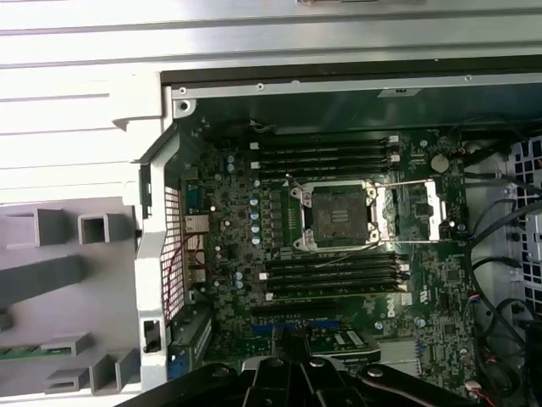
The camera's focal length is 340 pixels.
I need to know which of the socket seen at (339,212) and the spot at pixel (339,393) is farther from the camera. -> socket seen at (339,212)
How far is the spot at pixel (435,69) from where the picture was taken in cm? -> 21.7
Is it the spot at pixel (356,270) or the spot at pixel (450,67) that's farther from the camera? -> spot at pixel (356,270)
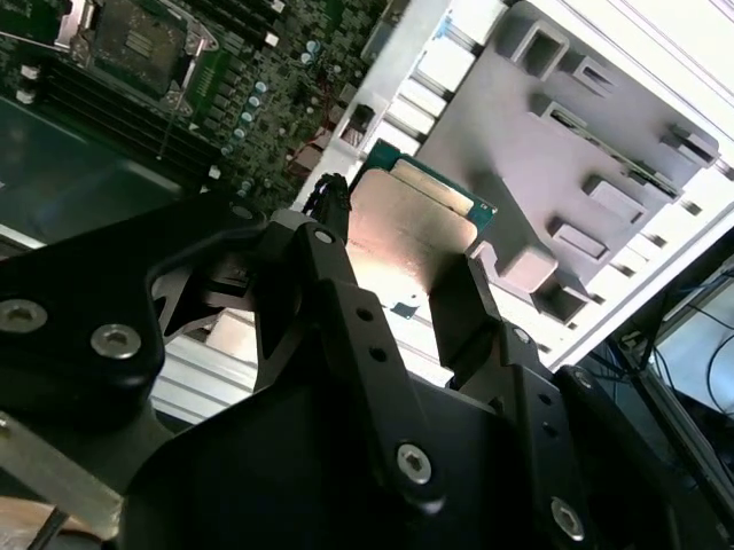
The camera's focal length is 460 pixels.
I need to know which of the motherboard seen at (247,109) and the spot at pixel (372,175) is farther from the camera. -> motherboard seen at (247,109)
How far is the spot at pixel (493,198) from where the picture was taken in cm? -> 36.6
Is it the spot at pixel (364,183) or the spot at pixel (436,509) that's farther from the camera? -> spot at pixel (364,183)
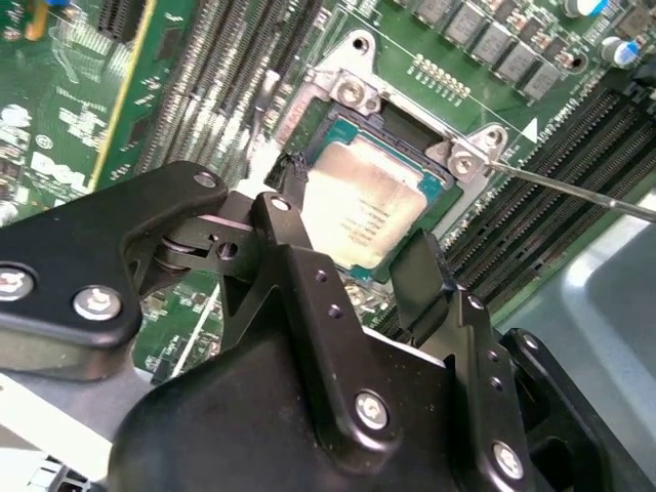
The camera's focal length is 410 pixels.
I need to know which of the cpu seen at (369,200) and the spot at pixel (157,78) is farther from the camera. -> cpu seen at (369,200)
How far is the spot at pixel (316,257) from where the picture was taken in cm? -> 9.2
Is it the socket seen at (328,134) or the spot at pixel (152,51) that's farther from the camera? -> socket seen at (328,134)
